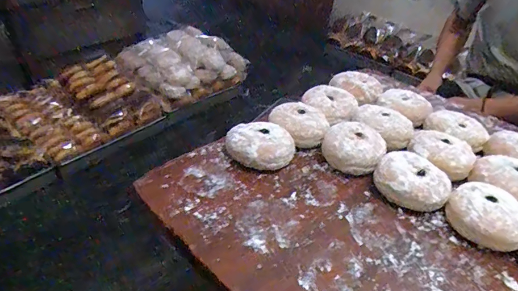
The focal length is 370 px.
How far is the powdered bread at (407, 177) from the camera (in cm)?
47.6
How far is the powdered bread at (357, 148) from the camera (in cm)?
51.4
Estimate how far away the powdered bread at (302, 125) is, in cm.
55.5
